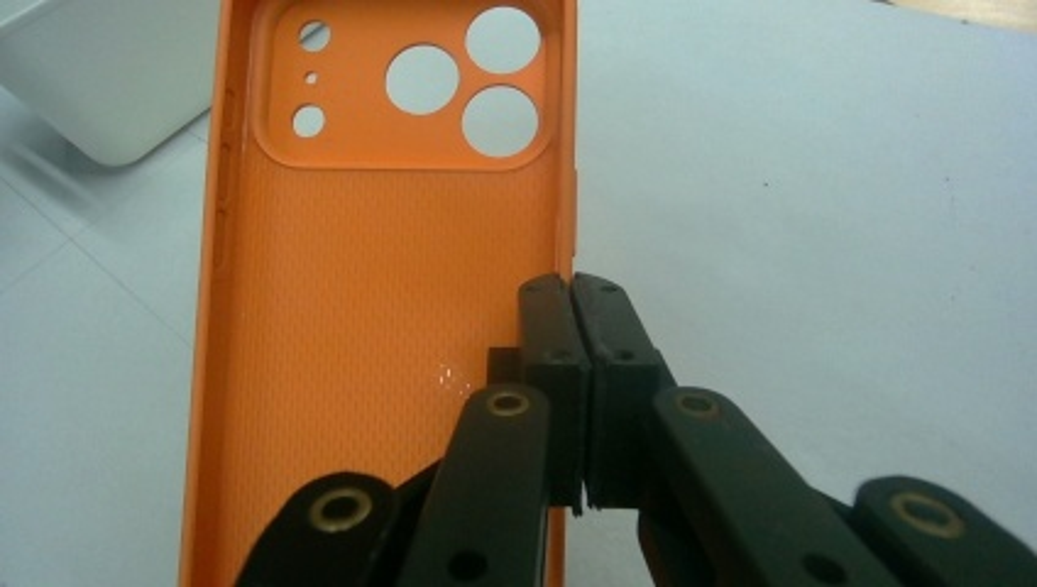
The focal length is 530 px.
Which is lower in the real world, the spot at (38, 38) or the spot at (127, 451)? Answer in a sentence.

It's the spot at (127, 451).

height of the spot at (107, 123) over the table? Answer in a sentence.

It's 32 millimetres up.

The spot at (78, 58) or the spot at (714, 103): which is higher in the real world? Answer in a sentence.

It's the spot at (78, 58).

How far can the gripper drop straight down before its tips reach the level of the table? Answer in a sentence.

The tips are 109 millimetres up.

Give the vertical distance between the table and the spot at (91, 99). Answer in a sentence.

It's 46 millimetres up.

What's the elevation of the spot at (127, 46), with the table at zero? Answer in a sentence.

Its height is 60 millimetres.

